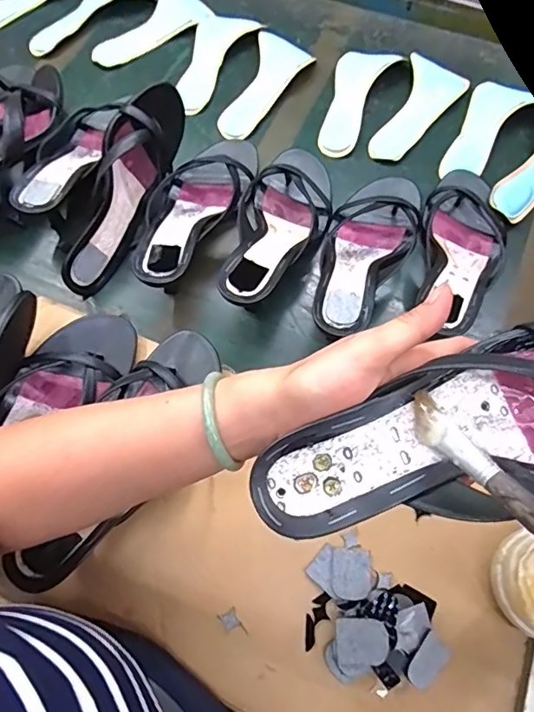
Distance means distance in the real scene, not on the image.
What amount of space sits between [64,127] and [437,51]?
0.51 m

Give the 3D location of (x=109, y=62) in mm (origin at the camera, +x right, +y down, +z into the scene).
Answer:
(-216, -403, 701)

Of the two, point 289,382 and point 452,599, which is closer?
point 289,382

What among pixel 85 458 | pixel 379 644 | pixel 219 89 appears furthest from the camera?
pixel 219 89

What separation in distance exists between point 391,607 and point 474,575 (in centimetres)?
7.8

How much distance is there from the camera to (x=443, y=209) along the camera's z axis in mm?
593

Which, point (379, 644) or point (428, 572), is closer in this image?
point (379, 644)

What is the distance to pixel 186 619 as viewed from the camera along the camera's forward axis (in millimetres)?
407

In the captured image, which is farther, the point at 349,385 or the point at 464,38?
the point at 464,38

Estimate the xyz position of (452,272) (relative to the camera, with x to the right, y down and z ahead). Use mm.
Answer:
(187, -84, 514)

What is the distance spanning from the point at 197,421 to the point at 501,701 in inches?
12.94

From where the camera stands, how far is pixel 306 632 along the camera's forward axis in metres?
0.40

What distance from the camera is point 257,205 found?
591 millimetres

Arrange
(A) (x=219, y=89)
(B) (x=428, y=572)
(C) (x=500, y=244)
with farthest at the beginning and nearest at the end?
(A) (x=219, y=89) > (C) (x=500, y=244) > (B) (x=428, y=572)

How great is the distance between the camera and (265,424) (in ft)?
0.93

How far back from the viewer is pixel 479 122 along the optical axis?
0.64 meters

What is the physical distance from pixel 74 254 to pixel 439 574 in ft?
1.48

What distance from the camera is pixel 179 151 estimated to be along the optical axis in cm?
61.7

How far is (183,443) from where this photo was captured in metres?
0.29

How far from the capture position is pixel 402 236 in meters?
0.57

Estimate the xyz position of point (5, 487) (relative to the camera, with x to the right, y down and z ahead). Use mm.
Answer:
(-154, 77, 301)

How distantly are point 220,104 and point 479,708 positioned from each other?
688mm

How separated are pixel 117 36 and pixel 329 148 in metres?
0.35
